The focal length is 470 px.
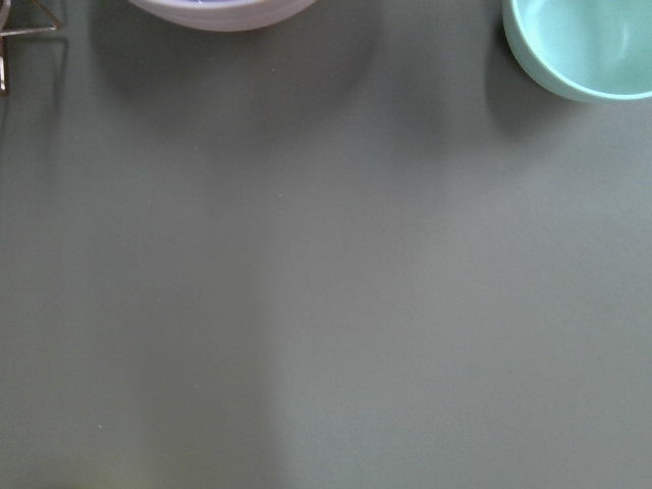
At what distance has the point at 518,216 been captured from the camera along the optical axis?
0.335 m

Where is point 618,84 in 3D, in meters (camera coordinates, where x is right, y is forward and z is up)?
(0.195, 0.315, 0.107)

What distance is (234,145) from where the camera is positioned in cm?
33.1

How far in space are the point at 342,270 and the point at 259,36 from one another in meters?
0.175

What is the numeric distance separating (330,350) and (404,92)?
190 millimetres

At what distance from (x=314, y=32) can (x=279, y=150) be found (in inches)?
3.44

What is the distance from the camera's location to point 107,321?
0.327m

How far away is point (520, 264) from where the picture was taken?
33.5 cm

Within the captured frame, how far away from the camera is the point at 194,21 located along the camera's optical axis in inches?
10.06

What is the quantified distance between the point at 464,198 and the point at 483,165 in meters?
0.027

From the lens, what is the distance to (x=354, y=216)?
33.2 centimetres

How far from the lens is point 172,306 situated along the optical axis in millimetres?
328

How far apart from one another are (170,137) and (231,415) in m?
0.199

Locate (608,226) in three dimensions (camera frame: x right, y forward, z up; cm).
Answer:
(20.1, 33.6, 1.2)

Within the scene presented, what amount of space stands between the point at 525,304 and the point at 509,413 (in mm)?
78

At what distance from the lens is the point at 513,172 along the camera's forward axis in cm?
33.5

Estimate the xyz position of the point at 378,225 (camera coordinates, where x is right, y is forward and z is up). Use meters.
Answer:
(0.036, 0.333, 0.012)

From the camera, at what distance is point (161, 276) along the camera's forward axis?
0.328m
